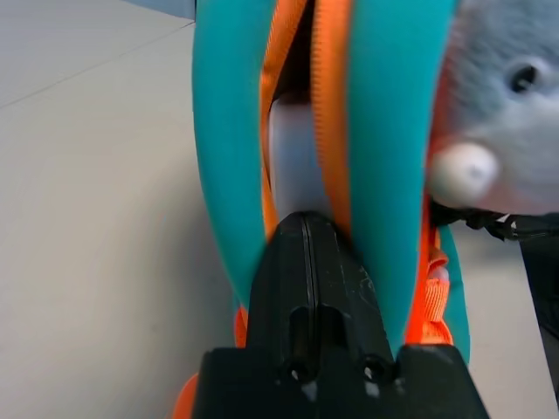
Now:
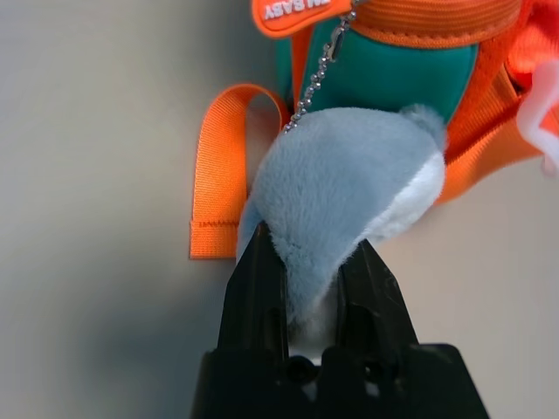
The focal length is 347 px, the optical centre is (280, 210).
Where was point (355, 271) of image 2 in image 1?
on the gripper
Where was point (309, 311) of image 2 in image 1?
out of view
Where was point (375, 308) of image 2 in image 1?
on the gripper
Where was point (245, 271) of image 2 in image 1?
on the gripper
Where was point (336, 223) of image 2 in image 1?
out of view
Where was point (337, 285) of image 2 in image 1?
on the gripper
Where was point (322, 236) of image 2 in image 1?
out of view
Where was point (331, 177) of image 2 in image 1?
out of view
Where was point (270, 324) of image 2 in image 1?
on the gripper
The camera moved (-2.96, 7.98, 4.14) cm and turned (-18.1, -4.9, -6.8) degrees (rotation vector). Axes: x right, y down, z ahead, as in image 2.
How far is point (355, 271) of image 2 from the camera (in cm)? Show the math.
Same point in image 1: it moves with the camera, so can't triangulate
Depth by eye ≈ 8.8 cm
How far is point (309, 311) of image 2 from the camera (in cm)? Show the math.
Same point in image 1: out of view, so can't triangulate
Depth by eye ≈ 8.9 cm
